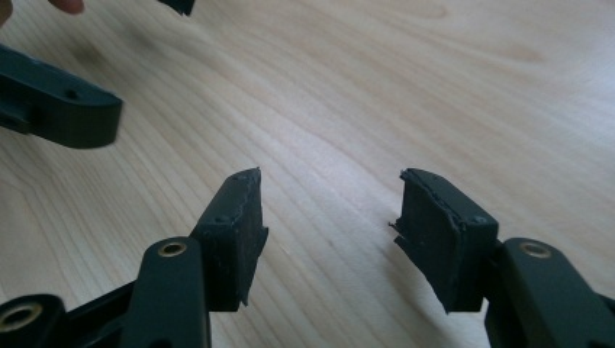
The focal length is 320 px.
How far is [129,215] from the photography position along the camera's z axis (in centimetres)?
13.4

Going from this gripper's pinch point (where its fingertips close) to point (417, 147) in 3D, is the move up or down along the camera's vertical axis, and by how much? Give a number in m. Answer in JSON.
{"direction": "up", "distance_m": 0.020}

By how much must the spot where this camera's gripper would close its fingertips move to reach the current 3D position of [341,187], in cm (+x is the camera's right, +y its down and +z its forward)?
(0.5, -0.3, 1.5)

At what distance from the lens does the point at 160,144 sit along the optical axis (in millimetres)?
148

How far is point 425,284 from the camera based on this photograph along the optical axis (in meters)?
0.11

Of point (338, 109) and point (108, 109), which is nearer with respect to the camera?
point (108, 109)

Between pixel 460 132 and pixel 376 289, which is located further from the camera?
pixel 460 132

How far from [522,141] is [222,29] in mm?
160

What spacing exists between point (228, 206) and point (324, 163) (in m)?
0.06

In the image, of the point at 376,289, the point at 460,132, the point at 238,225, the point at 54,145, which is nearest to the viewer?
the point at 238,225

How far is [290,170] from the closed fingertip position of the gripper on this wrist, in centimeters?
2.8

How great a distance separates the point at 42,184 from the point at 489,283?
0.604 feet

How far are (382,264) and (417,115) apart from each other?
67mm

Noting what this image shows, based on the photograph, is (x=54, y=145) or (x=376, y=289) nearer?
(x=376, y=289)

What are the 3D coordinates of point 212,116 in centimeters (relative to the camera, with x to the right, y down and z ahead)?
(-4.5, -2.8, 15.1)

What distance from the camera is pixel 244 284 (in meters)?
0.08

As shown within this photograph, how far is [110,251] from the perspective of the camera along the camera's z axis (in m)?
0.13

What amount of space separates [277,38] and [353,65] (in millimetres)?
46

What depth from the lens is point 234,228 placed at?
6.9 cm

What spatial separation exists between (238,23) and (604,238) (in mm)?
191

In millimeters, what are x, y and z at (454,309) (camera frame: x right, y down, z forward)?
(35, 31, 73)

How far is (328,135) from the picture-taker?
0.454ft

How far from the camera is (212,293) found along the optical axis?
0.238ft

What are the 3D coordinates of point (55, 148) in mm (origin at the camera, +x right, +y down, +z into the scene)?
(-125, -13, 156)

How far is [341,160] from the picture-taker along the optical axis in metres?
0.13

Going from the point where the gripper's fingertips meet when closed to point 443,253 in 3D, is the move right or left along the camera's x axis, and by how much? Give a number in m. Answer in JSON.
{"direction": "right", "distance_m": 0.023}

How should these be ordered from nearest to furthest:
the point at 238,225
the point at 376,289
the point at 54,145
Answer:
the point at 238,225, the point at 376,289, the point at 54,145
